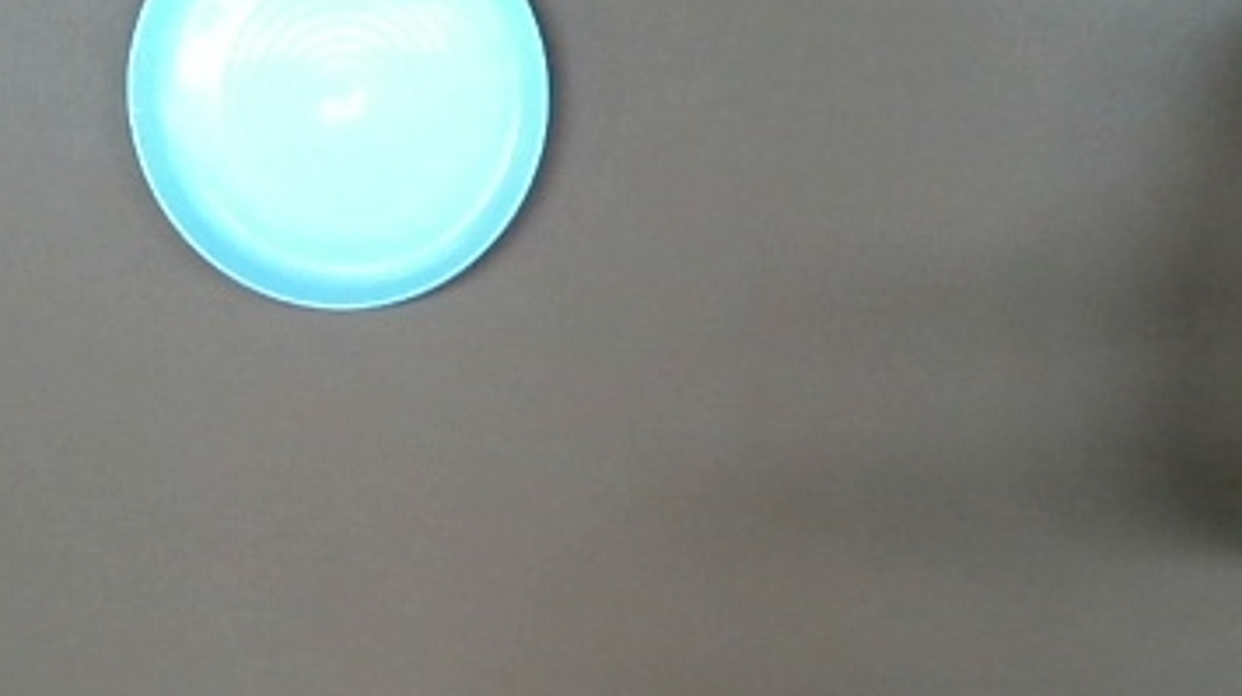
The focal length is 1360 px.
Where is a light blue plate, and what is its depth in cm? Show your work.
Pixel: (334, 54)
Edge pixels: (131, 94), (547, 94)
Apparent span = 547 - 131 = 416 px
True span ≈ 18.3 cm
Depth = focal length * true span / apparent span = 1360 * 18.3 / 416 = 59.8 cm
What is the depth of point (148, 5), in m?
0.586
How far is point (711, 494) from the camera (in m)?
0.634
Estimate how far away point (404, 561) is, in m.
0.649
